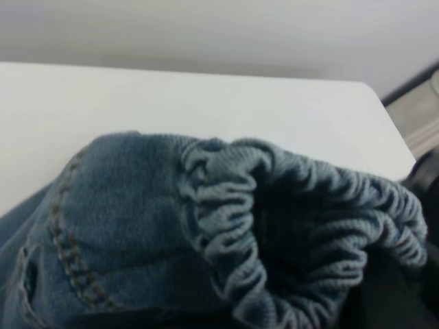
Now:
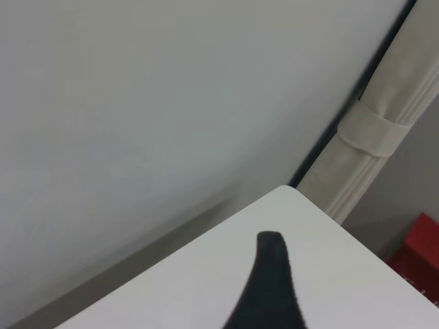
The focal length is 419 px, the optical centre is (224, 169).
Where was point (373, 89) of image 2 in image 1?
out of view
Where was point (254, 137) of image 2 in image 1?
[368, 16]
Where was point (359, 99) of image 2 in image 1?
out of view
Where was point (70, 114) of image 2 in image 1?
out of view
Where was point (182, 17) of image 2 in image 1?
out of view
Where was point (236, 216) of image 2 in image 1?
[319, 83]
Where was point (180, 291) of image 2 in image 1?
[255, 105]
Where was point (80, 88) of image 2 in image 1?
out of view
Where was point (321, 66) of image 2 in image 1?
out of view
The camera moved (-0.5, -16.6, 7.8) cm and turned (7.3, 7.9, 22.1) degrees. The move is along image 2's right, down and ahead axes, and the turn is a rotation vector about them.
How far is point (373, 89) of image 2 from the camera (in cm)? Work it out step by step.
Match in image 1: out of view, so can't triangulate
Depth ~ 92.8 cm
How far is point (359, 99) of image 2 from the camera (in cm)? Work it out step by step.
Match in image 1: out of view, so can't triangulate
Depth ~ 100.2 cm
